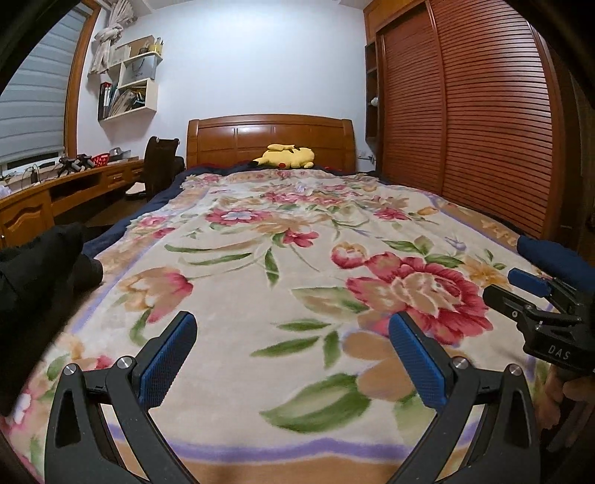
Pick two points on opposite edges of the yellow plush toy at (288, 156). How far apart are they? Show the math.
Actual size ~ 36.5 cm
Endpoints: (262, 155), (314, 157)
Apparent size = sqrt((314 - 262)**2 + (157 - 155)**2) = 52 px
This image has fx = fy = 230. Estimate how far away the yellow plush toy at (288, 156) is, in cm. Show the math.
Depth = focal length * actual size / apparent size = 230 * 36.5 / 52 = 161.4 cm
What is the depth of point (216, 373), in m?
0.191
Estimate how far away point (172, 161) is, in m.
1.247
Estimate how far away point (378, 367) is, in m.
0.202
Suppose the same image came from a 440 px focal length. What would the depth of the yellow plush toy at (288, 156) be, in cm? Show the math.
Depth = focal length * actual size / apparent size = 440 * 36.5 / 52 = 308.8 cm
